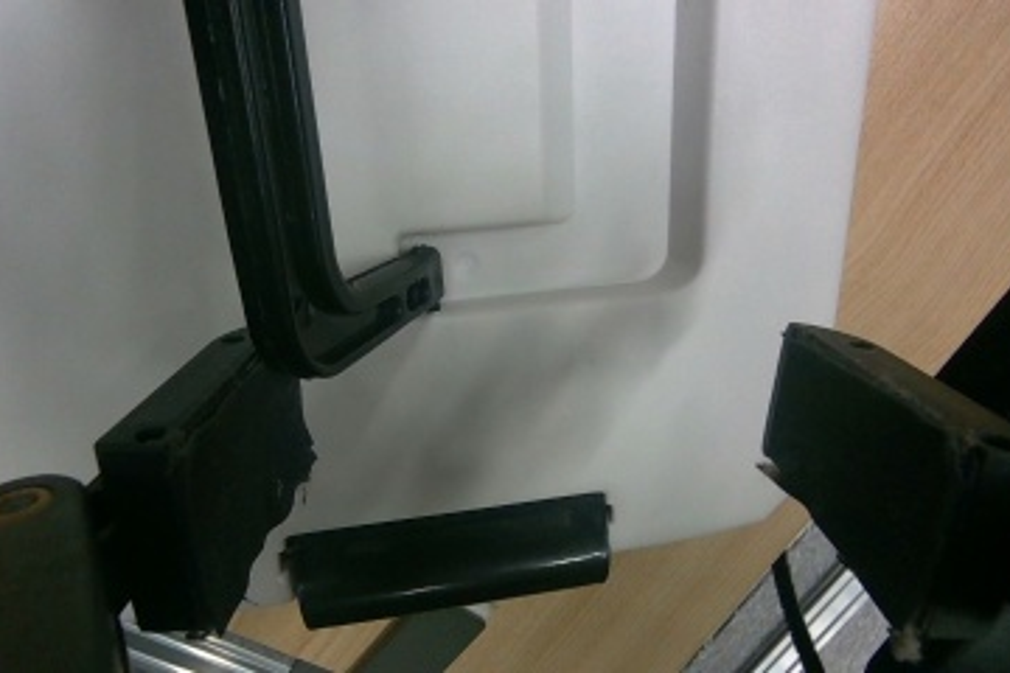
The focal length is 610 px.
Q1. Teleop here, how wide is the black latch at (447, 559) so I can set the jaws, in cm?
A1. Around 2.0cm across.

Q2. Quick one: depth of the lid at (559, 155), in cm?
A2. 11.9cm from the camera.

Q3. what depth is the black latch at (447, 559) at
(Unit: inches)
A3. Around 5.3in.

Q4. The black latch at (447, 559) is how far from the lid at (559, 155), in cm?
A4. I'd say 8.9cm.

